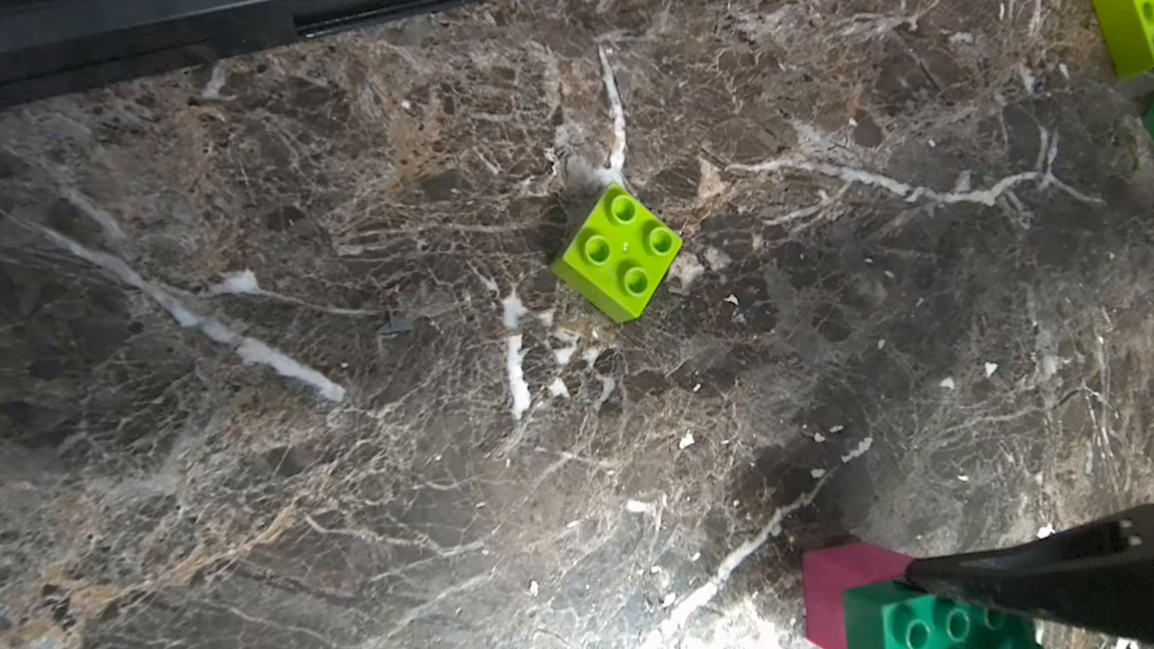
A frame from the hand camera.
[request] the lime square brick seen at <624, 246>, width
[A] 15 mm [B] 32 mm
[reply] B
